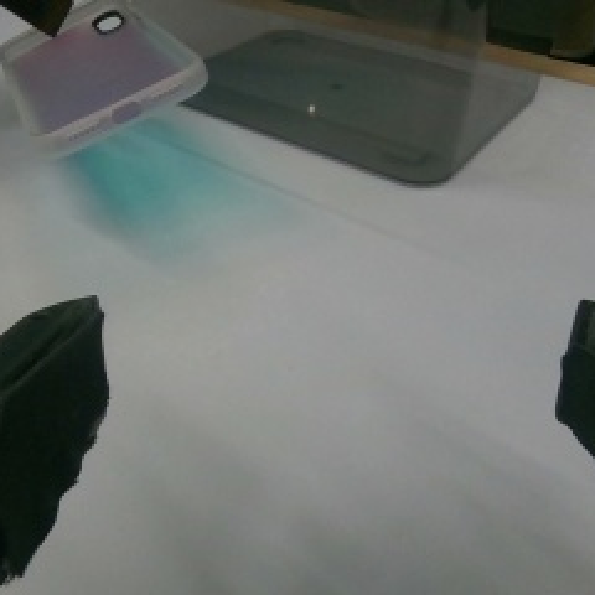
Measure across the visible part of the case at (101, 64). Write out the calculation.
True span ≈ 7.6 cm
Opposite edges: (16, 104), (169, 33)
Apparent span = √((169 - 16)² + (104 - 33)²) = 169 px
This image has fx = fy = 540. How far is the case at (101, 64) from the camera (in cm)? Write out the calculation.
Distance from the camera = focal length × true span / apparent span = 540 × 7.6 / 169 = 24.3 cm
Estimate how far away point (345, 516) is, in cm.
15.4
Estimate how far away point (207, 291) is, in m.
0.224
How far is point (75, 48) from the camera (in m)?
0.275
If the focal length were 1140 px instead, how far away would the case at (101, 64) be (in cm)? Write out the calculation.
Distance from the camera = focal length × true span / apparent span = 1140 × 7.6 / 169 = 51.3 cm
